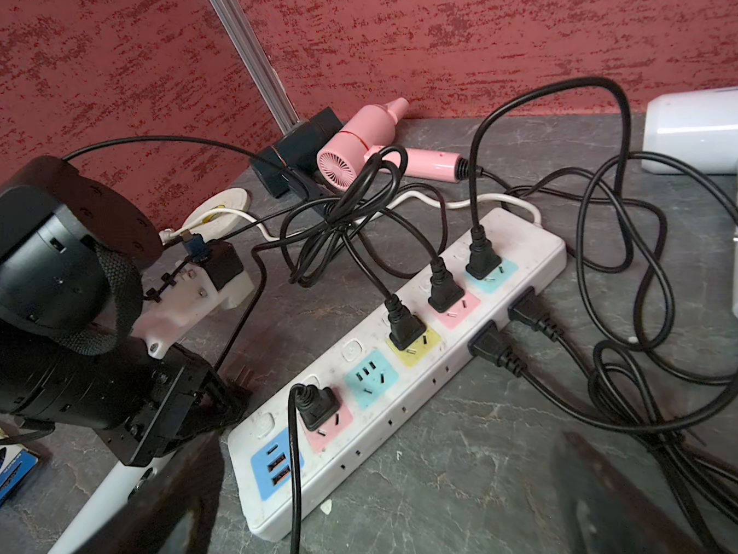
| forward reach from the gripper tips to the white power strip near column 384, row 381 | 5.5 inches |
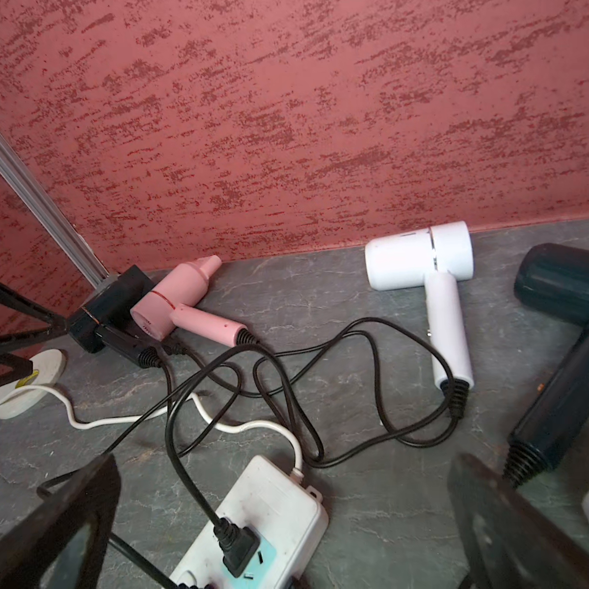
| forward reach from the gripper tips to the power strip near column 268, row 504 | 4.2 inches |
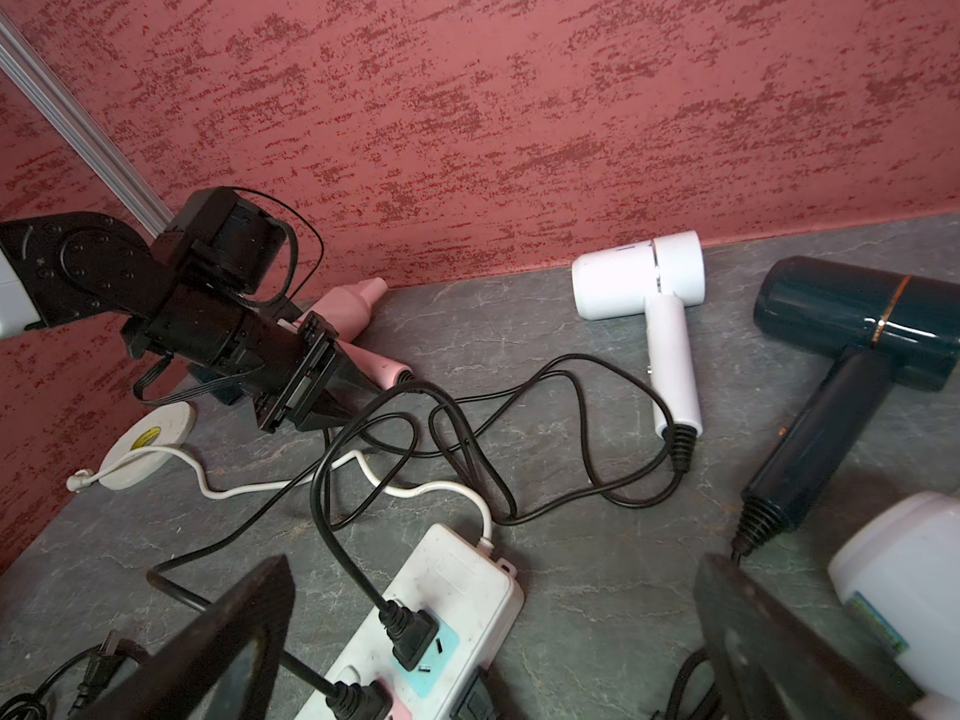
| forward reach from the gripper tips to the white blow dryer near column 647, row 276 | 12.0 inches |
